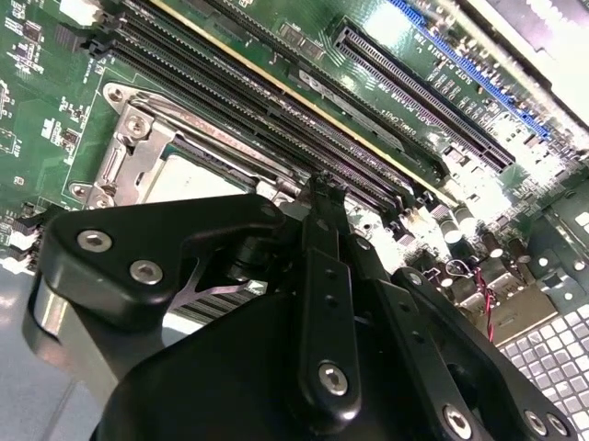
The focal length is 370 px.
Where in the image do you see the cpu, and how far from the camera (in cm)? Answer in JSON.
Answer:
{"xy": [189, 179], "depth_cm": 15.8}

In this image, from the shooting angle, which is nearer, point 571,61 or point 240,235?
point 571,61

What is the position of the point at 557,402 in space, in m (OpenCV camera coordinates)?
(0.113, 0.079, 0.154)

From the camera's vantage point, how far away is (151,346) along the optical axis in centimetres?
7.1

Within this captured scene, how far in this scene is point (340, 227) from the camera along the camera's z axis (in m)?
0.136

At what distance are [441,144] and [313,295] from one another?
0.105 meters

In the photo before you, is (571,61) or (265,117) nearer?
(571,61)

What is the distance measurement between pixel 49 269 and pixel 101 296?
0.012 meters

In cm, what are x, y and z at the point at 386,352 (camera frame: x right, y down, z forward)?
(2.1, 3.1, 8.3)

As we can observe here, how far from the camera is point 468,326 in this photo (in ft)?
0.341

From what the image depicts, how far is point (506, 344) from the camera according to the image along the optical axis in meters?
0.182

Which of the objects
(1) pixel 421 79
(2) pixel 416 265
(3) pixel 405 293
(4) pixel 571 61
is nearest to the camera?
(4) pixel 571 61

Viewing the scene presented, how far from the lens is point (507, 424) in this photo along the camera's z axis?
0.077 metres

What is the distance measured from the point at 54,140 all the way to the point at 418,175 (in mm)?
151

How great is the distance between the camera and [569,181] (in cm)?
16.5

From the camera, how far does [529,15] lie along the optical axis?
6.3 cm

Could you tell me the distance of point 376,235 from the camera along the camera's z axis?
18.7 centimetres
